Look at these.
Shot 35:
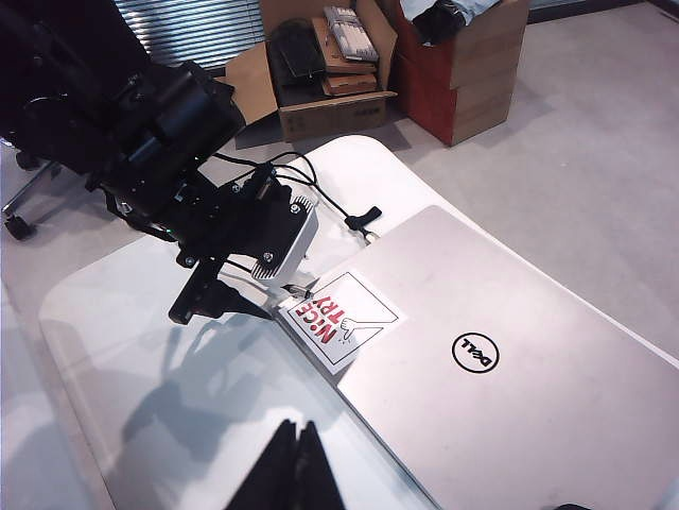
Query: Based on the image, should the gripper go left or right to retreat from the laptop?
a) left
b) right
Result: a
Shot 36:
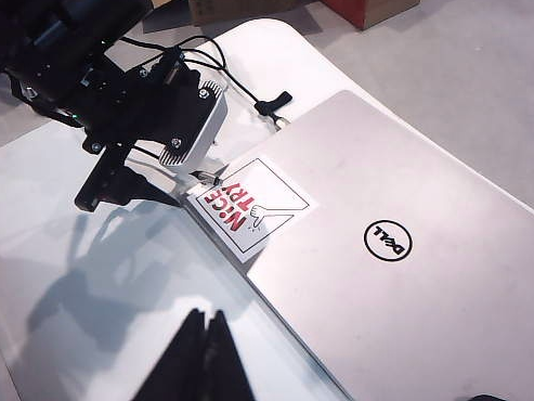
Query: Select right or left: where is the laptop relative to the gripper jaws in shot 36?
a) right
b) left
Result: a
